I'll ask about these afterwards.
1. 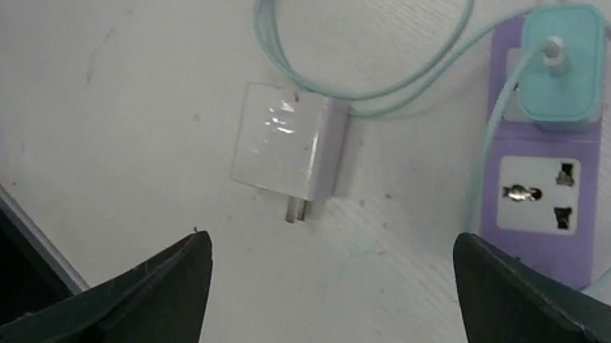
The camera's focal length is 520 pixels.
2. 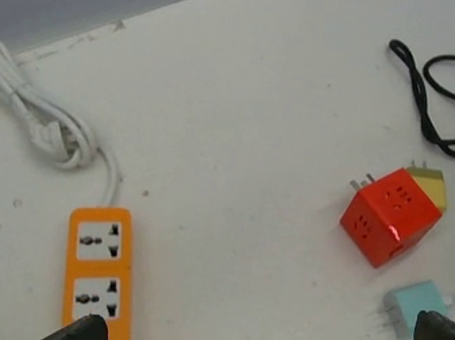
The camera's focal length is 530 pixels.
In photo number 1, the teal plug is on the right.
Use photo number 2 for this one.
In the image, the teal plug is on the right.
